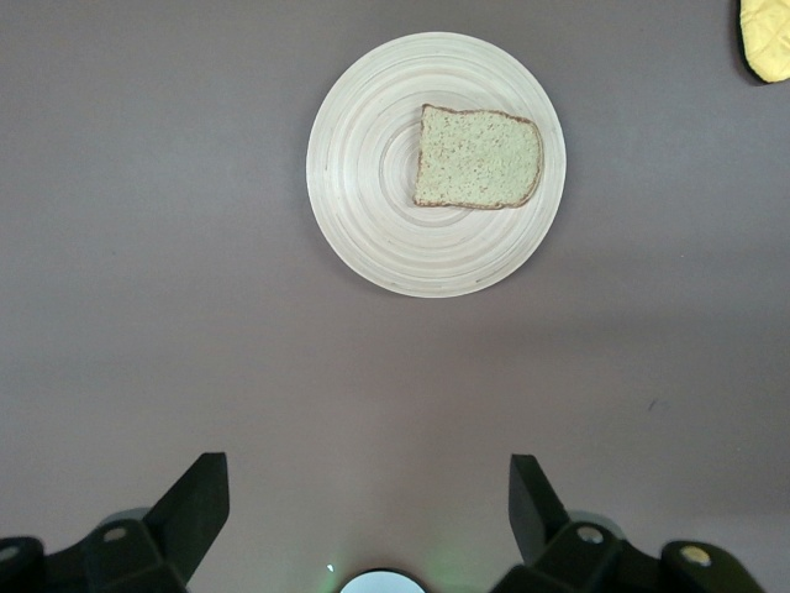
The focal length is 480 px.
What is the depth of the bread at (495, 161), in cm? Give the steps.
Actual span ≈ 14.2 cm
Edges: (420, 154), (542, 166)
Apparent span = √((542 - 420)² + (166 - 154)²) = 123 px
Depth = focal length × actual span / apparent span = 480 × 14.2 / 123 = 55.4 cm
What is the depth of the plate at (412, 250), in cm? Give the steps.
Actual span ≈ 30.5 cm
Edges: (436, 32), (436, 297)
Apparent span = 297 - 32 = 265 px
Depth = focal length × actual span / apparent span = 480 × 30.5 / 265 = 55.2 cm
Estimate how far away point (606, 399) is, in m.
0.649
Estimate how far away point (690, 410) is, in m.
0.648
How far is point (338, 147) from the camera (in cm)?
57.5
